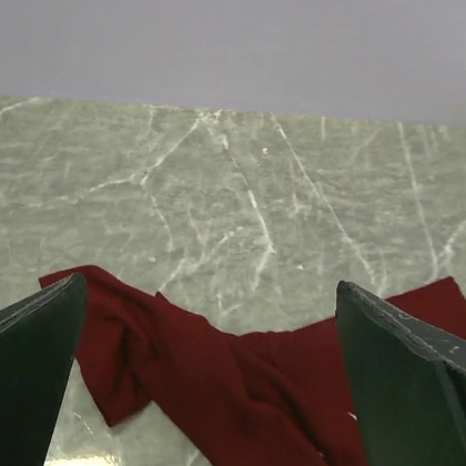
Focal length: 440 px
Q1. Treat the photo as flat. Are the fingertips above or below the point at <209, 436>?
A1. above

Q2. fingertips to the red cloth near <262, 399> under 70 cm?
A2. yes

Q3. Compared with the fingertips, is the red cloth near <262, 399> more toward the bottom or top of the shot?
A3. bottom

